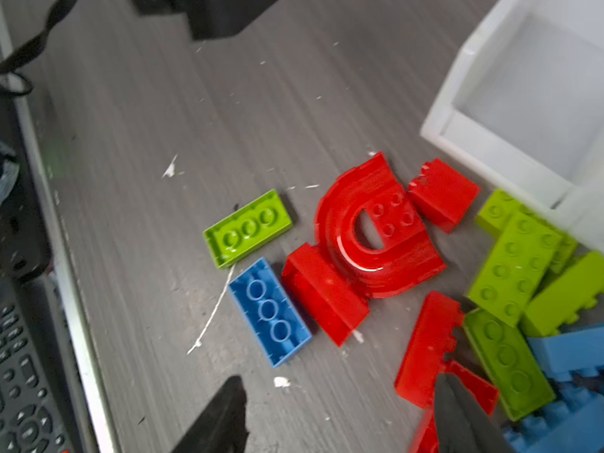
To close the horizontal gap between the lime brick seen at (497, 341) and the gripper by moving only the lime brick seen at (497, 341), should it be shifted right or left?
Left
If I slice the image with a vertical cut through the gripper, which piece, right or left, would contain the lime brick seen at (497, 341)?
Right
